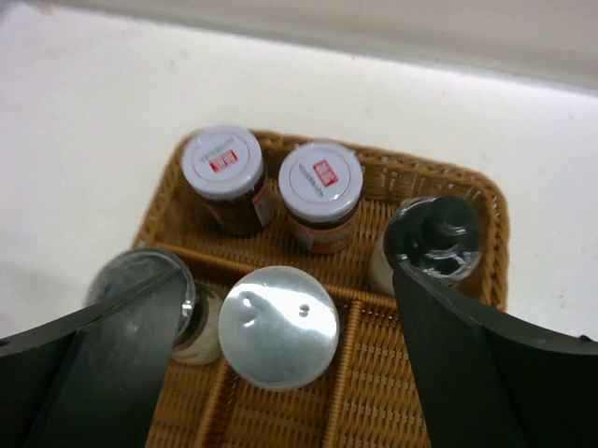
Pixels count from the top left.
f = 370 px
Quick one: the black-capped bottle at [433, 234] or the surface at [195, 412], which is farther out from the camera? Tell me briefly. The surface at [195, 412], by depth.
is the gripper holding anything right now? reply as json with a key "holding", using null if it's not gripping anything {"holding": null}
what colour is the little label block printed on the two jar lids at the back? red
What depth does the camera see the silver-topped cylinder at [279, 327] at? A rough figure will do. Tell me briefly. 7 inches.
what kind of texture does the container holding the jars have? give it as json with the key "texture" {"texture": "woven wicker"}
